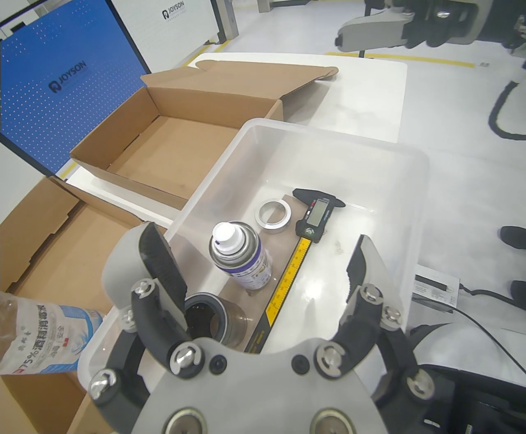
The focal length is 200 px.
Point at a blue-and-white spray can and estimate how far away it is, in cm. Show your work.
Position in the image: (242, 257)
Edges: (226, 273), (257, 234)
Size in pixels = √((257 − 226)² + (273 − 234)²) = 50 px
Physical size ≈ 4.1 cm
Distance = focal length × physical size ÷ size in pixels = 200 × 4.1 ÷ 50 = 16.4 cm
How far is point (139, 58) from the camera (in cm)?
194.4
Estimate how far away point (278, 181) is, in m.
0.308
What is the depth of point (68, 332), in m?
0.170
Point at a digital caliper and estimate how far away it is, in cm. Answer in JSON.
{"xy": [301, 255], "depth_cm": 23.7}
